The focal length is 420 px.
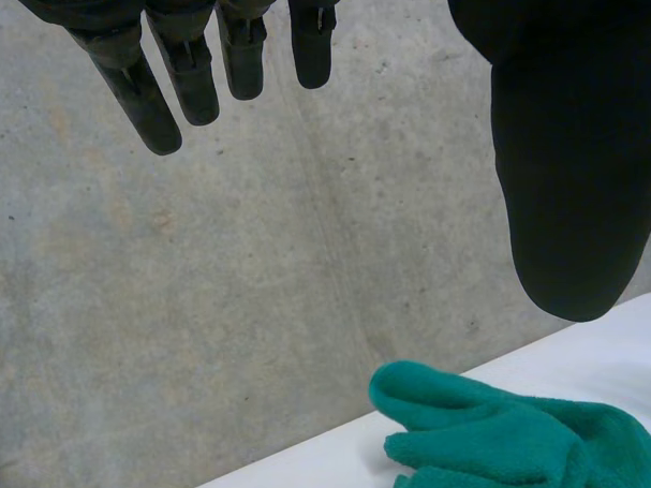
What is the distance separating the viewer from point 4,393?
0.59 metres

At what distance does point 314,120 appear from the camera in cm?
71.6

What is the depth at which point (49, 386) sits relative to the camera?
23.86 inches

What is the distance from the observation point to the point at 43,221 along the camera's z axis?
0.61 metres

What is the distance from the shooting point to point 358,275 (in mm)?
726

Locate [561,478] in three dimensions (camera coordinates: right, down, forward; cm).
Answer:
(18.4, 18.3, 32.4)

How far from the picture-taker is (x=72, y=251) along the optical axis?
61.8 cm

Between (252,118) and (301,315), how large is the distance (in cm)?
33.5

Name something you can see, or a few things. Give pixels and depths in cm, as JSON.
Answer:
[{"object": "towel", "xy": [519, 441], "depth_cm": 35.9}]

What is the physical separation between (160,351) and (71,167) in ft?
1.00

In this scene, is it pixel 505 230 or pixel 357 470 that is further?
pixel 505 230

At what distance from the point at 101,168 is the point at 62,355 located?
0.28 meters

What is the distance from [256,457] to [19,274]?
0.45 meters

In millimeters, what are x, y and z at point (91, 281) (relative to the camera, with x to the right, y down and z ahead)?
(-348, 56, 623)

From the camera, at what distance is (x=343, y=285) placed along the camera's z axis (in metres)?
0.72

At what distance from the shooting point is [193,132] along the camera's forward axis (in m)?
0.67
